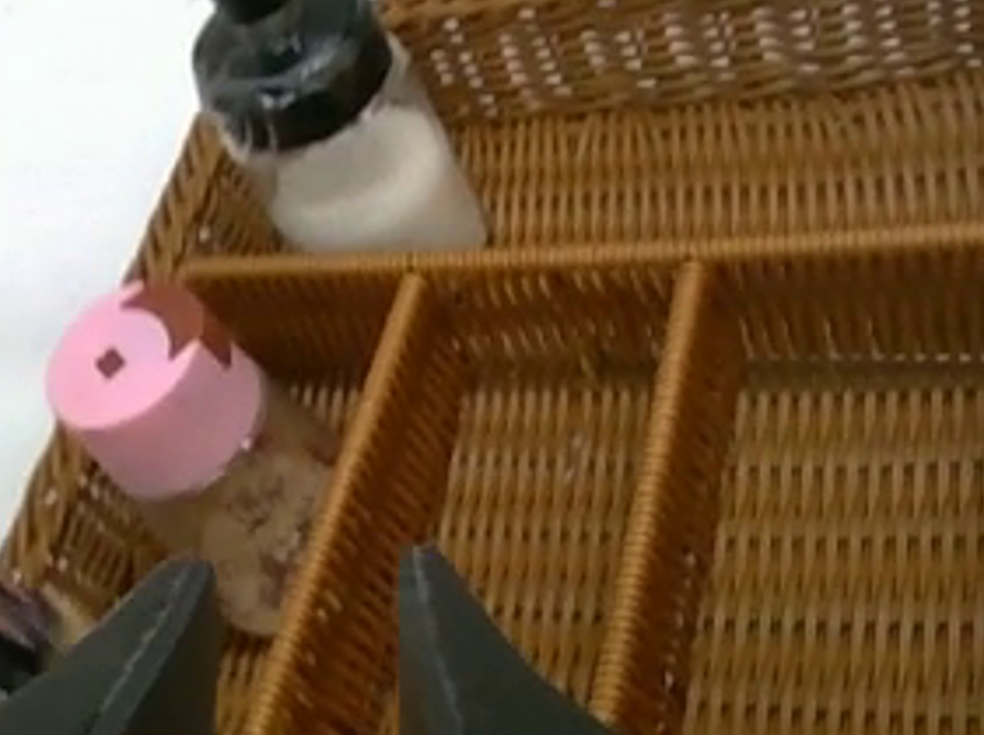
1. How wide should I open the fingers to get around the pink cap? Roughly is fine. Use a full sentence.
The width of the pink cap is 56mm.
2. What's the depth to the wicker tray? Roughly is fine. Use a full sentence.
Judging by eye, the wicker tray is 386mm from the camera.
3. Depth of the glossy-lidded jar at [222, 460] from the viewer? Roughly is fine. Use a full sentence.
Relative to the camera, the glossy-lidded jar at [222, 460] sits at a depth of 356mm.
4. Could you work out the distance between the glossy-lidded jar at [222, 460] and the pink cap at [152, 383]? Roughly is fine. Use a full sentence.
Between the glossy-lidded jar at [222, 460] and the pink cap at [152, 383], the distance is 30mm.
